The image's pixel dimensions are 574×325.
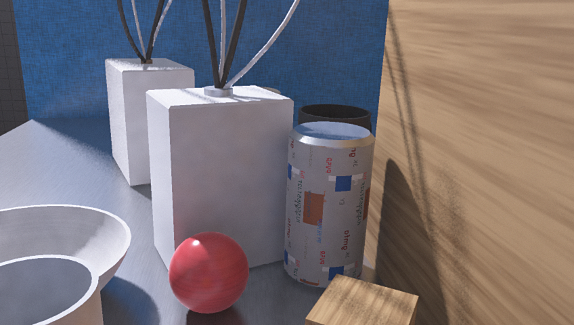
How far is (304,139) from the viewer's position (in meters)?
0.335

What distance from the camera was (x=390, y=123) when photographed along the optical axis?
35.6 cm

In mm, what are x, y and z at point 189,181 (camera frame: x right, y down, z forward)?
(-72, 14, 340)

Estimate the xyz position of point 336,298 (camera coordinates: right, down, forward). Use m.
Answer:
(0.029, 0.079, 0.267)

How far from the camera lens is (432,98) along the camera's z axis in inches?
11.50

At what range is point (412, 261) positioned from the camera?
1.067 feet

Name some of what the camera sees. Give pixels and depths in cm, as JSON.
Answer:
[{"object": "can", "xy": [327, 201], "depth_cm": 33.8}, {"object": "ball", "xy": [208, 272], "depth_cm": 30.4}]

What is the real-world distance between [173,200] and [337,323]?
155mm

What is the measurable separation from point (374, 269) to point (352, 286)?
0.123 m

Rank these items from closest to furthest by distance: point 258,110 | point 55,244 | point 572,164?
point 572,164, point 258,110, point 55,244

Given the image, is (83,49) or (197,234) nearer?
(197,234)

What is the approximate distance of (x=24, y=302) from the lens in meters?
0.250

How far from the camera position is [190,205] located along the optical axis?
0.346 meters

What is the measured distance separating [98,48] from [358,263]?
687mm

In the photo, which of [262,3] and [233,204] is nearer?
[233,204]

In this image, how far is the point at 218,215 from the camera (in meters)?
0.360

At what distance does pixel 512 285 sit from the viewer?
222 mm

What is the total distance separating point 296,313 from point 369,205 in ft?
0.391
